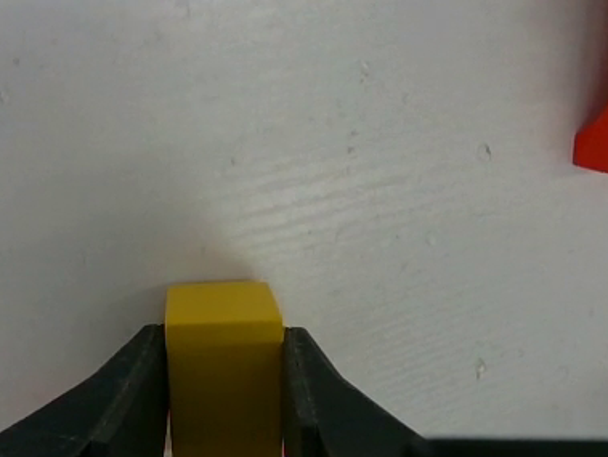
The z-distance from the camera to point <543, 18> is 7 in.
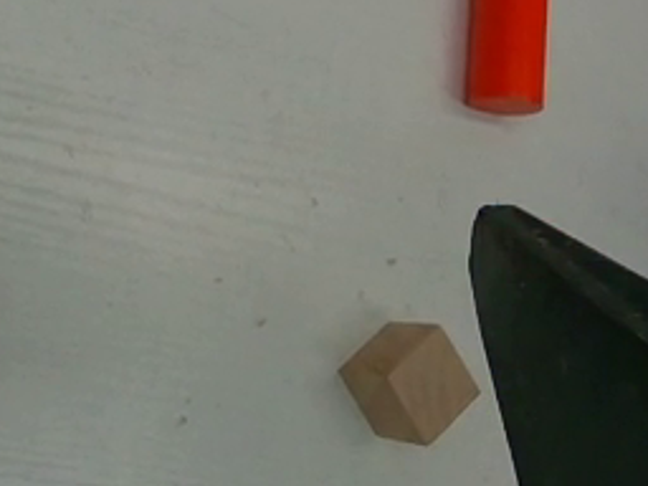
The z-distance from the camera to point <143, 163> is 11 in.
